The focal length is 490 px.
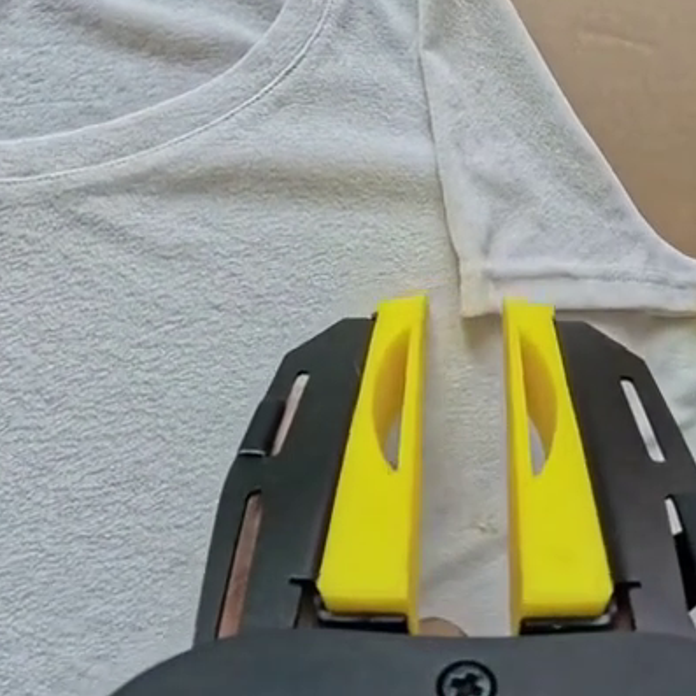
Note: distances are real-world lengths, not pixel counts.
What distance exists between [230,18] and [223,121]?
2.80 inches

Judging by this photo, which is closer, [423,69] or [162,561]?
[162,561]

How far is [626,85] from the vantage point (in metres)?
0.348

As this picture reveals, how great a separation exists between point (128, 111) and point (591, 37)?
0.371m

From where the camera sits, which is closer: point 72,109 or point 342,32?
point 72,109

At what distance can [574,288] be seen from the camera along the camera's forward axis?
0.984 ft

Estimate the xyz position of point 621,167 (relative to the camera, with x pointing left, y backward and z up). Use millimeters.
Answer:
(-216, -337, 145)

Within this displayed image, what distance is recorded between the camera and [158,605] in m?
0.232

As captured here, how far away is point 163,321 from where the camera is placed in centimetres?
24.1

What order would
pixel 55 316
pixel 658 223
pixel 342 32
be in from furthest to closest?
pixel 658 223 > pixel 342 32 > pixel 55 316

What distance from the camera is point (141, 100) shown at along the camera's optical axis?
23.9 centimetres

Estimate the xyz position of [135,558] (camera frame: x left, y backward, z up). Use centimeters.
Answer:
(11.0, -23.1, -10.5)

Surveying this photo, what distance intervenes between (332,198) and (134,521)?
19.7cm

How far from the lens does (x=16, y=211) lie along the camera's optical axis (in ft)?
0.719

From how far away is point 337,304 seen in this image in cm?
26.5

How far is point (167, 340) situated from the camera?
0.790 feet

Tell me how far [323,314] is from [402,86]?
152 mm

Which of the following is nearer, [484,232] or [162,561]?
[162,561]

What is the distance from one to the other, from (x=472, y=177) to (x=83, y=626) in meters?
0.336

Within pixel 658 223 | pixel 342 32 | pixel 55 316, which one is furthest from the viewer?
pixel 658 223

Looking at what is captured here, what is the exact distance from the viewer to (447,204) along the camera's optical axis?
283mm

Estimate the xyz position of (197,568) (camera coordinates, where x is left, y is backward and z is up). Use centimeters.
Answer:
(8.0, -23.9, -11.2)

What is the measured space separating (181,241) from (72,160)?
0.073m
